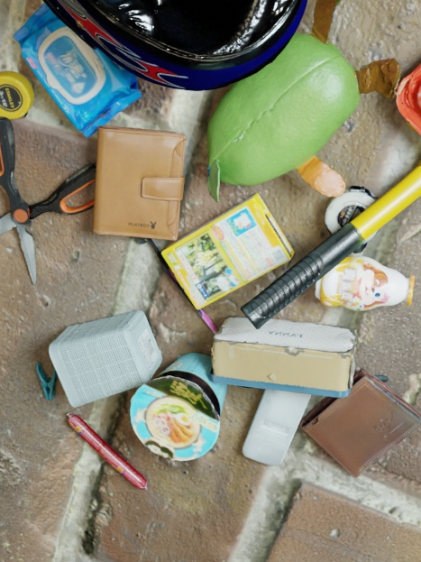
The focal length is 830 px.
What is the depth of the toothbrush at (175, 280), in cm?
104.4
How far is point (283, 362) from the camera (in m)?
0.963
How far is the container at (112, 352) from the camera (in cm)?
106.2
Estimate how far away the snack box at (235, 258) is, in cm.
100.2
